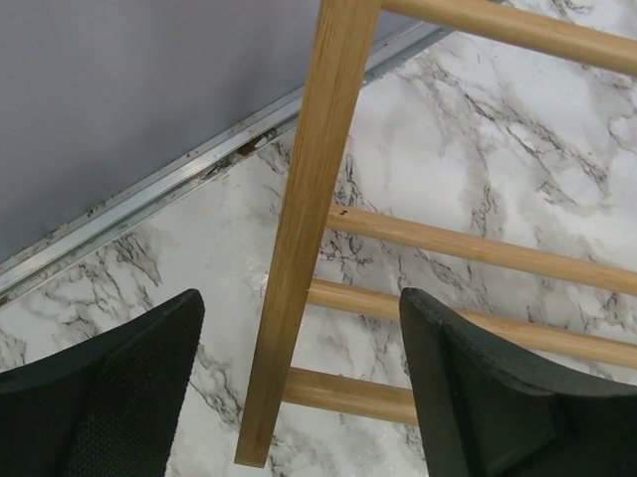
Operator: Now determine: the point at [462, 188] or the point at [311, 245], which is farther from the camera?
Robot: point at [462, 188]
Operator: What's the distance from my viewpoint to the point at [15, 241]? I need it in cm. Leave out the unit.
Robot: 27.4
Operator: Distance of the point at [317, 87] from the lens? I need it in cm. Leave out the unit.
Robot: 9.1
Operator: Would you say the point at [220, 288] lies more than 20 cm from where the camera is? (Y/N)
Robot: Y
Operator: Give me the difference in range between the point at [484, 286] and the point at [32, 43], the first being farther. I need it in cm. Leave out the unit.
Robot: 12.0
